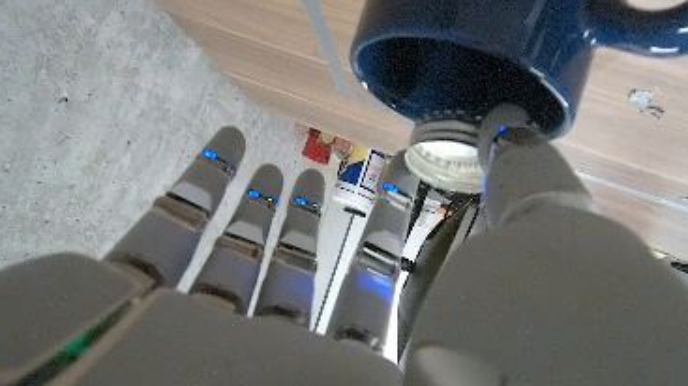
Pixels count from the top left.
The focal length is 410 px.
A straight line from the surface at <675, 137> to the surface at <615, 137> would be 4.7 cm long.
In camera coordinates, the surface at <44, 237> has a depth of 45.8 cm.
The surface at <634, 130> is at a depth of 35.3 cm.
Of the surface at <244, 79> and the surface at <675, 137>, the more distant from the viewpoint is the surface at <244, 79>.
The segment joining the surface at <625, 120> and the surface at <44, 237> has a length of 57.8 cm.
